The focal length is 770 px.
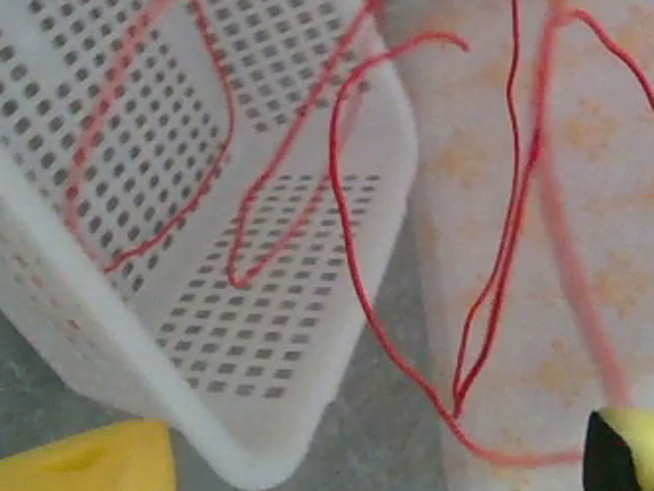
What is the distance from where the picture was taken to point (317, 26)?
0.436m

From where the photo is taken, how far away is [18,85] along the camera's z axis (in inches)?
13.67

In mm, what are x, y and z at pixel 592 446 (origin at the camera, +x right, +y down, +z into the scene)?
(31, 23, 90)

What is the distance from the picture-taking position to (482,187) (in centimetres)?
73.6

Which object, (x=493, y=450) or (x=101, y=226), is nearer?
(x=101, y=226)

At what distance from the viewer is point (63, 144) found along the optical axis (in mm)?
371

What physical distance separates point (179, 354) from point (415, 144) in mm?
190

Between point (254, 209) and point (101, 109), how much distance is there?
0.103m

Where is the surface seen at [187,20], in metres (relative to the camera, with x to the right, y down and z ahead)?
(-0.080, -0.130, 0.440)

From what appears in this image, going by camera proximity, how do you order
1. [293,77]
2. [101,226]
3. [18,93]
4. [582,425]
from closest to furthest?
1. [18,93]
2. [101,226]
3. [293,77]
4. [582,425]

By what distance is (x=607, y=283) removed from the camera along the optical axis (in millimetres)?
674

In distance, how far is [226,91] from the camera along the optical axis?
464mm

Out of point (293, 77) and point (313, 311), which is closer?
point (313, 311)

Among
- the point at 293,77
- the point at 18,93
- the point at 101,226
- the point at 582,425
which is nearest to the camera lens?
the point at 18,93

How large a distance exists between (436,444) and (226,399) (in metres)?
0.371

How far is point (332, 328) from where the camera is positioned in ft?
1.181

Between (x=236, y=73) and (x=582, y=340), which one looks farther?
(x=582, y=340)

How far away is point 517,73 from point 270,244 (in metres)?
0.400

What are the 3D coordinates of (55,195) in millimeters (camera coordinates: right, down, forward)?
(-122, -23, 358)

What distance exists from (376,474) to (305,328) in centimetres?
25.2

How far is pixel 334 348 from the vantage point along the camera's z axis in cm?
35.3

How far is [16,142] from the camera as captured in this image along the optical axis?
34.2 cm

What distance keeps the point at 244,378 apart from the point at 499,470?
44.8cm
